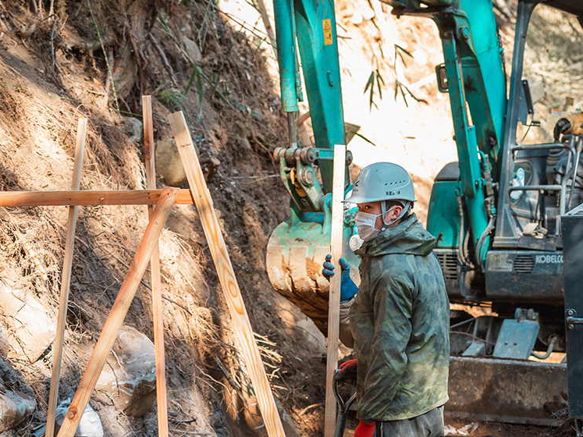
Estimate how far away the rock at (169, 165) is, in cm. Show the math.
Opposite edges: (161, 139), (175, 187)
Real size ~ 40.2 cm
Apparent size = sqrt((175 - 161)**2 + (187 - 139)**2) = 50 px
Focal length ~ 780 px
Depth = focal length * real size / apparent size = 780 * 40.2 / 50 = 627.1 cm
